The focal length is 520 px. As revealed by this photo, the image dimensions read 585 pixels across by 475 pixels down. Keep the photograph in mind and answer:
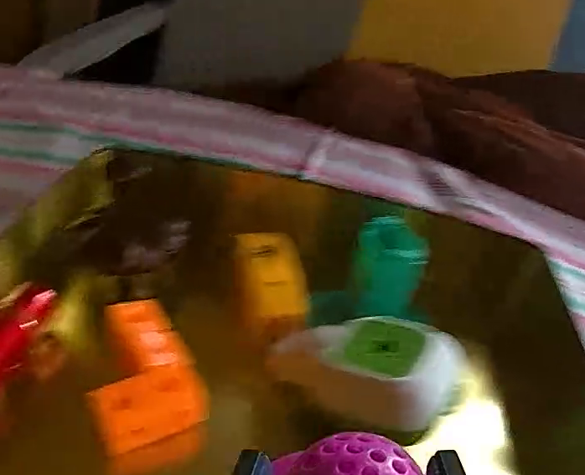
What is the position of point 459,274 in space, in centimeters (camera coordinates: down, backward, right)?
(2.1, -30.3, 10.2)

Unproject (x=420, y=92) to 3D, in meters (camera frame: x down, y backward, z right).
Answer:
(-0.158, -0.524, 0.131)

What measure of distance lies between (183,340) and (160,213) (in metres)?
0.07

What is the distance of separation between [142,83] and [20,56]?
0.49 m

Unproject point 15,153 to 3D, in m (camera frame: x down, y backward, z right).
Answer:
(-0.077, -0.379, -0.228)

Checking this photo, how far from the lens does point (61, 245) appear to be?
10.42 inches

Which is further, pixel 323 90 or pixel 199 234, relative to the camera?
pixel 323 90

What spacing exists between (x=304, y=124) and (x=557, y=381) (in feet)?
1.14

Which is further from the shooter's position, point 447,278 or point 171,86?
point 171,86

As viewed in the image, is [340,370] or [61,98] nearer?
[340,370]

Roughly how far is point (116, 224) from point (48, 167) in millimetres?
166

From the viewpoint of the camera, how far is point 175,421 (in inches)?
7.43

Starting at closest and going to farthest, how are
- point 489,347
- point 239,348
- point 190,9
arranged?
point 239,348, point 489,347, point 190,9

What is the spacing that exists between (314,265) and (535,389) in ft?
0.48

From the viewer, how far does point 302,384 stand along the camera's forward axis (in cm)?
20.8

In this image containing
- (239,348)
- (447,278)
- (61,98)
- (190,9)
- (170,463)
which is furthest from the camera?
(190,9)

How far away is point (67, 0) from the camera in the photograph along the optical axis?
125.1 cm

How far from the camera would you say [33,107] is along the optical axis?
0.45 metres

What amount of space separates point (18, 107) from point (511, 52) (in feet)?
2.80

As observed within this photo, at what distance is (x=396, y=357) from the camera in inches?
7.67

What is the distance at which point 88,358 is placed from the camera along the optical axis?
0.23 metres

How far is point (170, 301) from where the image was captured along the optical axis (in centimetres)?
26.7

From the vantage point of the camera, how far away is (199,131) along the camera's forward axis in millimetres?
447
